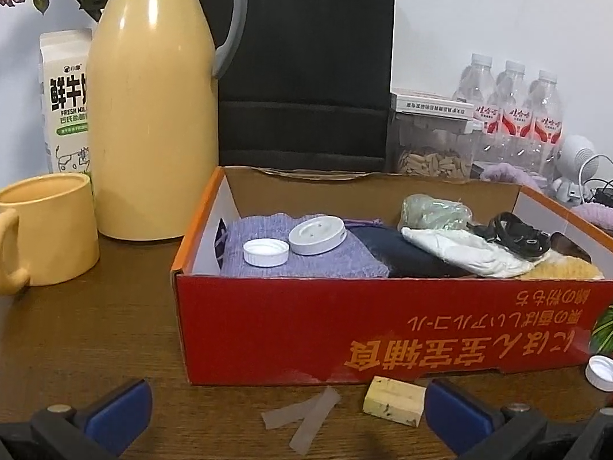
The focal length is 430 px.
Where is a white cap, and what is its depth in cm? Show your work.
Position in the image: (261, 252)
Endpoints: (243, 252), (288, 252)
Span in the image = 288 − 243 = 45 px
Real span ≈ 2.9 cm
Distance from the camera = focal length × real span / span in the image = 430 × 2.9 / 45 = 27.7 cm
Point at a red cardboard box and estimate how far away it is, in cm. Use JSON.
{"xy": [245, 332], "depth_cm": 21.1}
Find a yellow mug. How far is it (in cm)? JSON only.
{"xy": [41, 234], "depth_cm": 30.3}
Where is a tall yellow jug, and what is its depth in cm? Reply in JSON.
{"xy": [155, 68], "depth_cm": 33.9}
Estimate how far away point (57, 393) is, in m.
0.22
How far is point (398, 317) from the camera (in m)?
0.21
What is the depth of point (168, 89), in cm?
35.3
